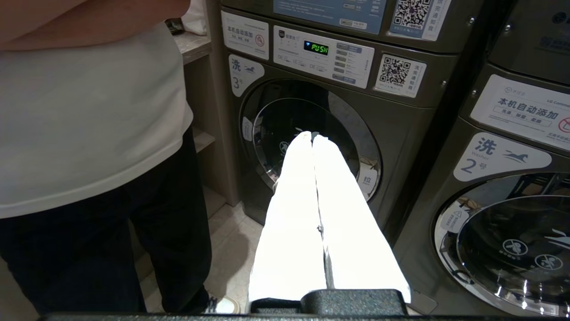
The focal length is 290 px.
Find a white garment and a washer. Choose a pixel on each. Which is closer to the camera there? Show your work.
White garment: at (95, 113), depth ≈ 38.9 cm
Washer: at (482, 248), depth ≈ 85.0 cm
Compare the depths: 38.9 < 85.0
Answer: white garment
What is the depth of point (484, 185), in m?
0.732
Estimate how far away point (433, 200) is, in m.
0.854
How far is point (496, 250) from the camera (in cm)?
82.6
